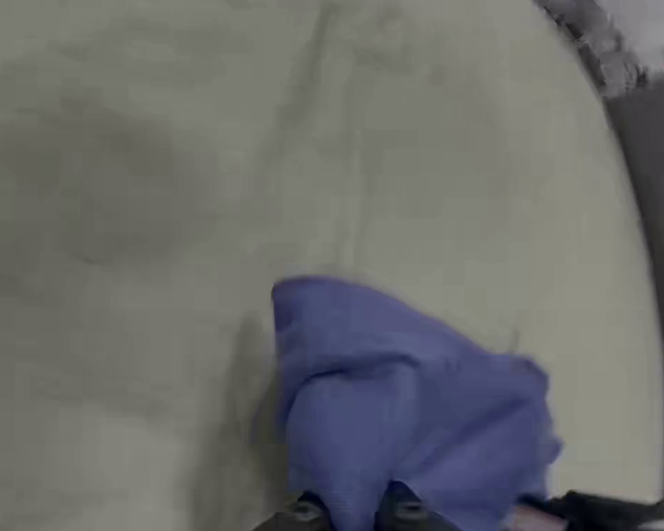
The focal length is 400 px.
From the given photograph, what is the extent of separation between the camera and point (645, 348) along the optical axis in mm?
652

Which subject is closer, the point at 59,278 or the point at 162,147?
the point at 59,278

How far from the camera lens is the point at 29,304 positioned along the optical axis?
123 millimetres

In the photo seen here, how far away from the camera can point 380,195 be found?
0.25 metres

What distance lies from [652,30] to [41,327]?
893.6 centimetres

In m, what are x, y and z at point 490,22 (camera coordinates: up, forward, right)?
(0.407, 0.553, 0.251)

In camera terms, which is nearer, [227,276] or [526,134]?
[227,276]

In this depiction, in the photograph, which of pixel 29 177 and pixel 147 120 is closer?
pixel 29 177

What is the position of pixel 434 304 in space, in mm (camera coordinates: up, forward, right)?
(-24, 247, 65)

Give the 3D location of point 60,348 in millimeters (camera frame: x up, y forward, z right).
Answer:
(-28, 125, -102)

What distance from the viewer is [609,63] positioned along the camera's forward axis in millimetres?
5084

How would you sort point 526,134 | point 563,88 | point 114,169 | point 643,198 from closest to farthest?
point 114,169 → point 526,134 → point 563,88 → point 643,198

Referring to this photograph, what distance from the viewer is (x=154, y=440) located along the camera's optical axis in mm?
135

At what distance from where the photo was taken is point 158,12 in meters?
0.19

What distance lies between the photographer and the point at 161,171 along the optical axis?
16.6 cm

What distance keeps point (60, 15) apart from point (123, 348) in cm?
17.4

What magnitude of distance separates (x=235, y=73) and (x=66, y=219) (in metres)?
0.12

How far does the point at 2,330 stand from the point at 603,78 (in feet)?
24.92

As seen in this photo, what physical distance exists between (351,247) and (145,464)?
148 mm

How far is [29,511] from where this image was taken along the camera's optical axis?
0.318 ft

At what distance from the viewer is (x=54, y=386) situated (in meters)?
0.12

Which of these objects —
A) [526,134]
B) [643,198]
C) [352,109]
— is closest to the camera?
[352,109]

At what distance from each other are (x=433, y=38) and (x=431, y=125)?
148 millimetres
